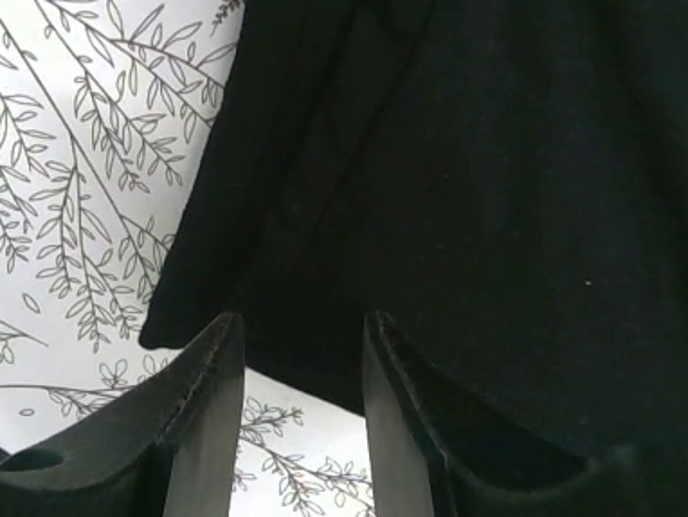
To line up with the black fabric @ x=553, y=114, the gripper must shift right.
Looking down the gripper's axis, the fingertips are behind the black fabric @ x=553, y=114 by 1.0 inches.
